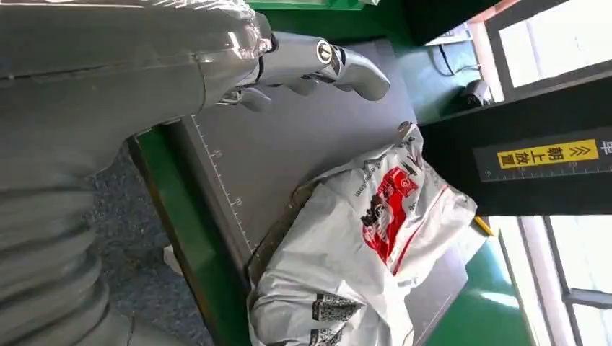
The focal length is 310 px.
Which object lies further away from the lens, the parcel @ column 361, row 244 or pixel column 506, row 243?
It would be pixel column 506, row 243.
